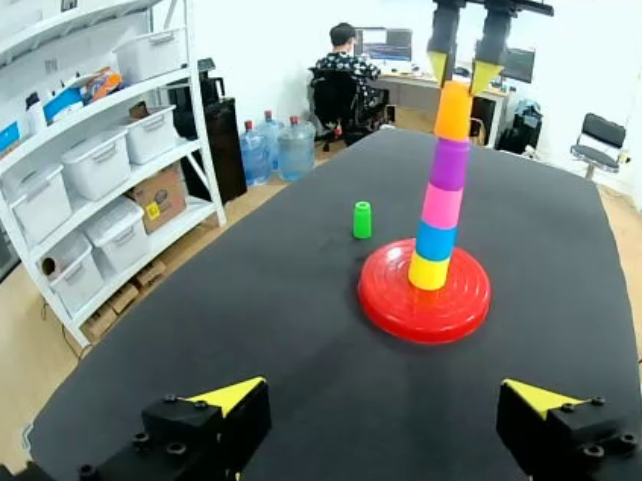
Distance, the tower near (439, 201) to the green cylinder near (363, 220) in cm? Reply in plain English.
The tower near (439, 201) and the green cylinder near (363, 220) sit about 18.8 centimeters from each other.
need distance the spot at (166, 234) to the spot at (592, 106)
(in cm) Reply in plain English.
The Euclidean distance from the spot at (166, 234) to the spot at (592, 106) measures 363.5 centimeters.
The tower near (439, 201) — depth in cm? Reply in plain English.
By my estimate, the tower near (439, 201) is 30.7 centimeters from the camera.
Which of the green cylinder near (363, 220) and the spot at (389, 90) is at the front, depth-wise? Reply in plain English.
For the green cylinder near (363, 220) versus the spot at (389, 90), closer to the camera is the green cylinder near (363, 220).
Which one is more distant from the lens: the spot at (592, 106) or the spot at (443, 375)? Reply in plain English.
Checking the spot at (592, 106) against the spot at (443, 375), the farther from the camera turns out to be the spot at (592, 106).
